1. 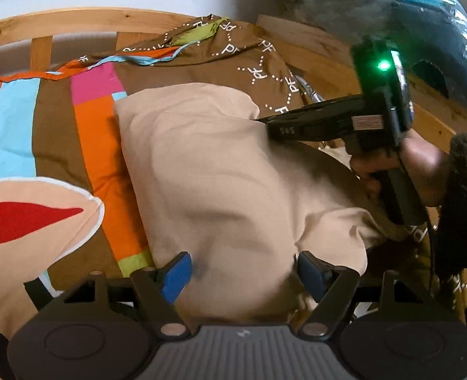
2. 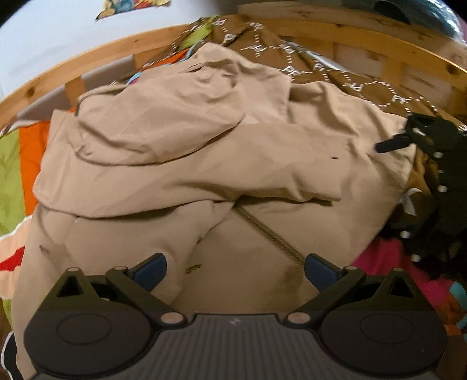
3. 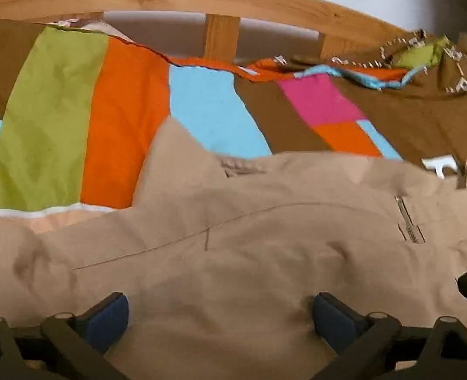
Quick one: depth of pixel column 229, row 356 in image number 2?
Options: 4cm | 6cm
4cm
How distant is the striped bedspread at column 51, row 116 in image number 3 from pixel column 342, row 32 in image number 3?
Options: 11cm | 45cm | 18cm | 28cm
45cm
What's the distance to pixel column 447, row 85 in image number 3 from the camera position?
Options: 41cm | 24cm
41cm
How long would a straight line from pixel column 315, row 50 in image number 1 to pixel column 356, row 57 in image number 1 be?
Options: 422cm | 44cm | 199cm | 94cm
44cm
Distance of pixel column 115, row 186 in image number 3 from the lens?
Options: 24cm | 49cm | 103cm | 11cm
24cm
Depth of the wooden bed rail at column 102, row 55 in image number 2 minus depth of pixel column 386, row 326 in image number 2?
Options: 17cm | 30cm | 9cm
30cm
